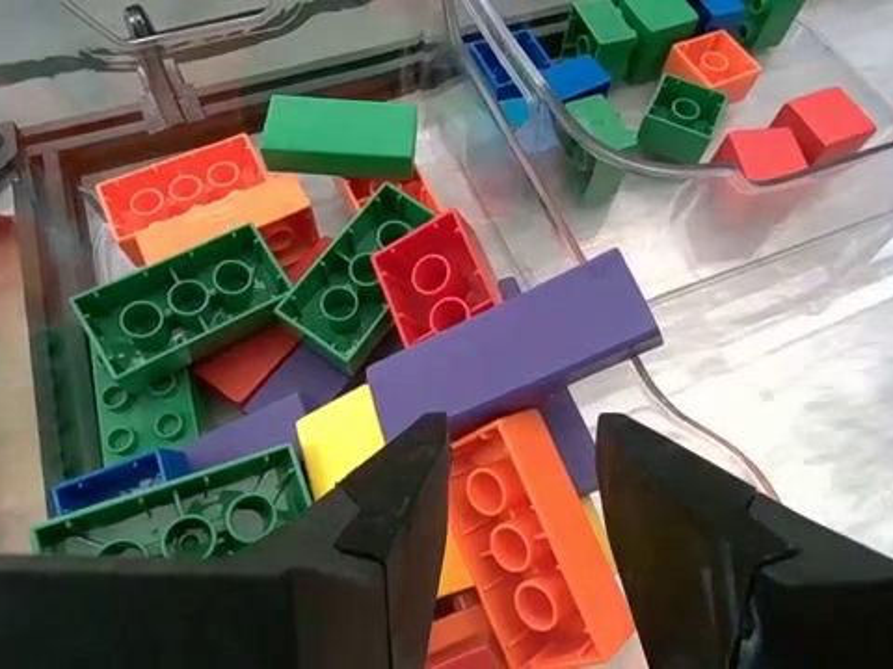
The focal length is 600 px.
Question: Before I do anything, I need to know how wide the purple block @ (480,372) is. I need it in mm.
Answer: 28 mm

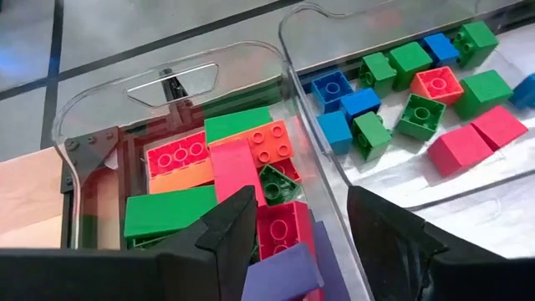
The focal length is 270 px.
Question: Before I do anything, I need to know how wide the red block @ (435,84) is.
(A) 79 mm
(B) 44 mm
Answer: B

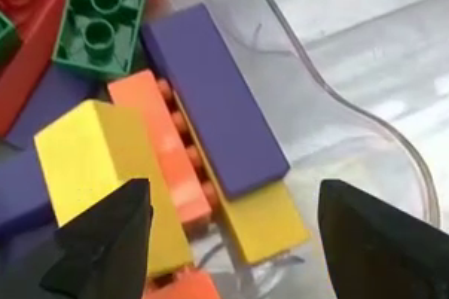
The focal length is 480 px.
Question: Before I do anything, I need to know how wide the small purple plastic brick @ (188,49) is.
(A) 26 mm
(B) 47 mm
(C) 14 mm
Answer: A

